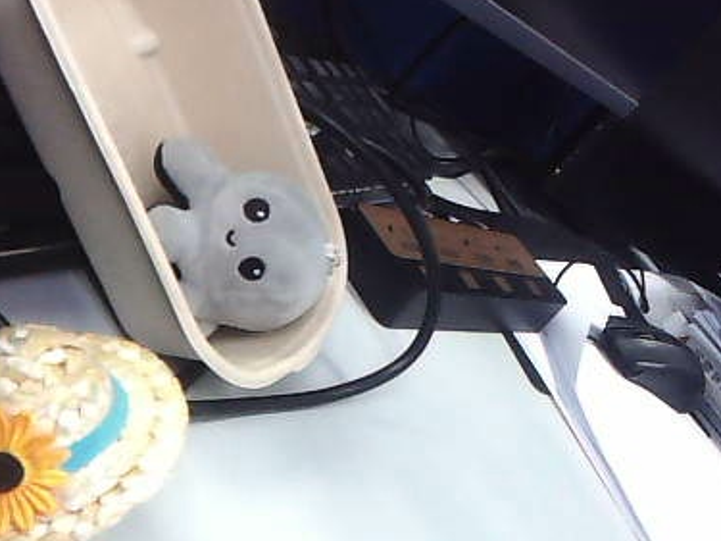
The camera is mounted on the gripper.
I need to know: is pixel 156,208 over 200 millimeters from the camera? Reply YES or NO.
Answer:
YES
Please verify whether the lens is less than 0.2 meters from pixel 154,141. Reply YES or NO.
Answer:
NO
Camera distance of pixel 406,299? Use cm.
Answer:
48.0
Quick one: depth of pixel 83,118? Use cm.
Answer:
25.7
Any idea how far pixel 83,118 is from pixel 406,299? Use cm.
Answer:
25.3
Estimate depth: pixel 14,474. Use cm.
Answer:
19.6
